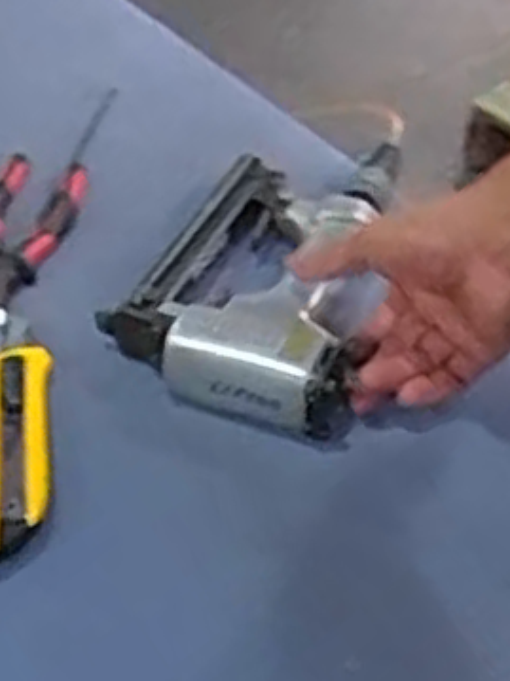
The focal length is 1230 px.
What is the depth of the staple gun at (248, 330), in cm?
70.2
